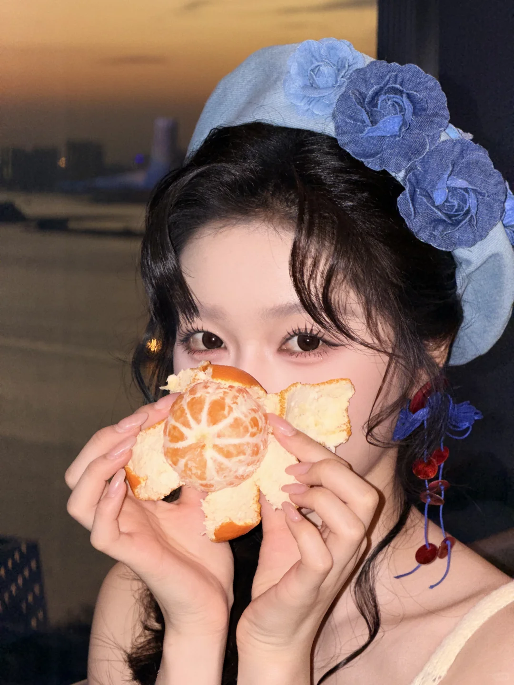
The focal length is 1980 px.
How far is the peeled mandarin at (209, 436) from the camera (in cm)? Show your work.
Endpoints: (212, 380), (212, 492)
Actual size ≈ 6.3 cm
Size in pixels = 492 - 380 = 112 px
Distance = focal length * actual size / size in pixels = 1980 * 6.3 / 112 = 111.4 cm
